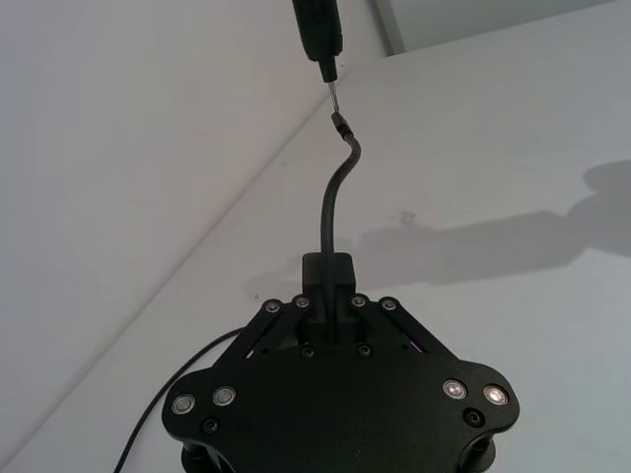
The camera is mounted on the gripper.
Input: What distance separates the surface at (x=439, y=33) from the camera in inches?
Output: 32.0
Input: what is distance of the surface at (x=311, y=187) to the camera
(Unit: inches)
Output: 21.3
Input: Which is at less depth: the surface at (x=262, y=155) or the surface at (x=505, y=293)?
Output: surface at (x=505, y=293)
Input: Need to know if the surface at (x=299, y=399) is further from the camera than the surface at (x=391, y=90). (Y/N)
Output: N.
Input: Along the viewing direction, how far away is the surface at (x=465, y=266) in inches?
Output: 13.0
